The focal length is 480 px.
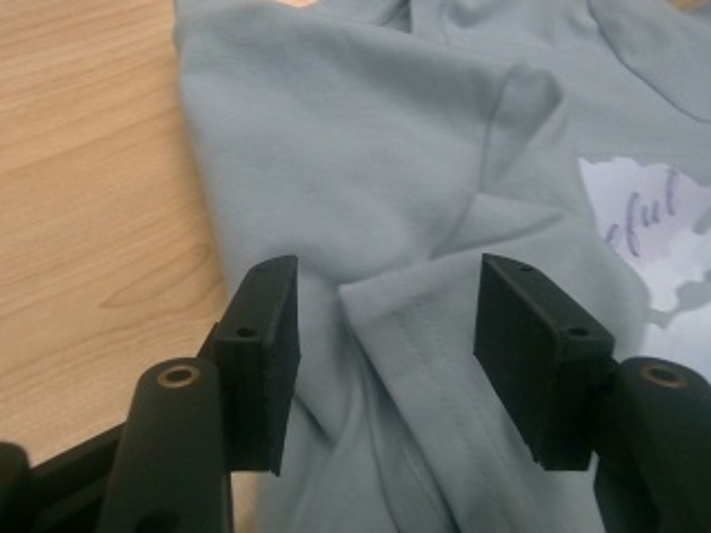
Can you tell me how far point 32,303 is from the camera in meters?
0.139

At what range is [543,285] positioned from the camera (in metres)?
0.090

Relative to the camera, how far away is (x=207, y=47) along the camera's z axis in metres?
0.169

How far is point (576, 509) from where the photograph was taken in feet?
0.345

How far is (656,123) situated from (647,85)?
26mm

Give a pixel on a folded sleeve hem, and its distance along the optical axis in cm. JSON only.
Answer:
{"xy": [389, 334], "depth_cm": 12.7}

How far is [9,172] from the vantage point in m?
0.159

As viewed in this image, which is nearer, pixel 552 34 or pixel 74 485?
pixel 74 485

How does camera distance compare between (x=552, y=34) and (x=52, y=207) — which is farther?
(x=552, y=34)

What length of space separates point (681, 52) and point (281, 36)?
191 millimetres

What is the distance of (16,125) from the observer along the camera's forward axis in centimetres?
16.9

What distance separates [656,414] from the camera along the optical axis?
0.061m

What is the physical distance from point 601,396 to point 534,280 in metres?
0.025

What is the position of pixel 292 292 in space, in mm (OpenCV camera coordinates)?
(-12, 5, 92)

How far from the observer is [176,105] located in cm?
18.3

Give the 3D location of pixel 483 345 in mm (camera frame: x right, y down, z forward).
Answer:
(27, 17, 104)

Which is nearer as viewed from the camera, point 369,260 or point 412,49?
point 369,260

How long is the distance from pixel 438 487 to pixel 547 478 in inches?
0.94
